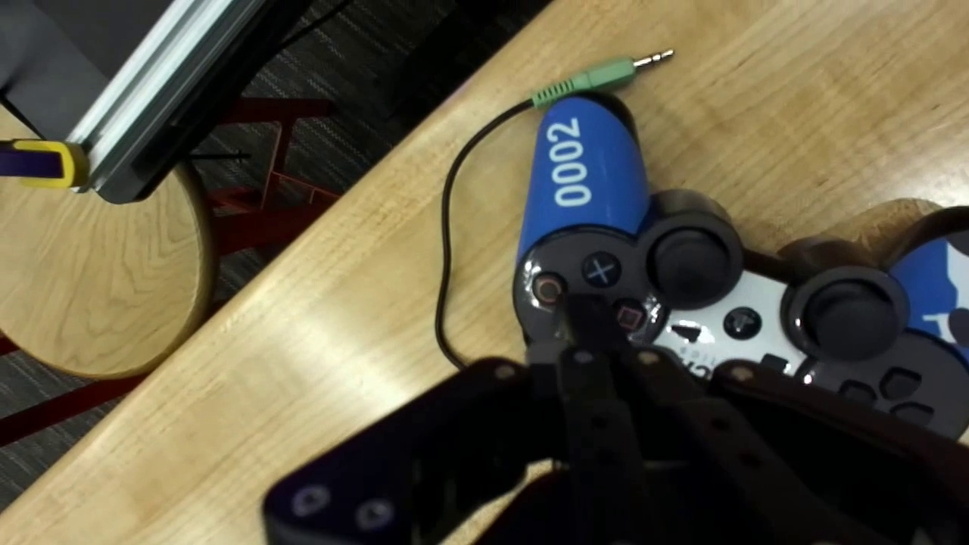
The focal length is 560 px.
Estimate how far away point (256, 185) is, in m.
1.216
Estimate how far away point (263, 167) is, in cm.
120.6
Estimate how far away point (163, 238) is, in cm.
59.3
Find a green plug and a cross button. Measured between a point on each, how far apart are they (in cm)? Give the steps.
Green plug: at (583, 82), depth: about 19.2 cm
Cross button: at (602, 269), depth: about 15.8 cm
Offset across the image: about 6.5 cm
Depth offset = 19.2 - 15.8 = 3.4 cm
Distance = sqrt(offset across the image^2 + depth offset^2) = sqrt(6.5^2 + 3.4^2) = 7.3 cm
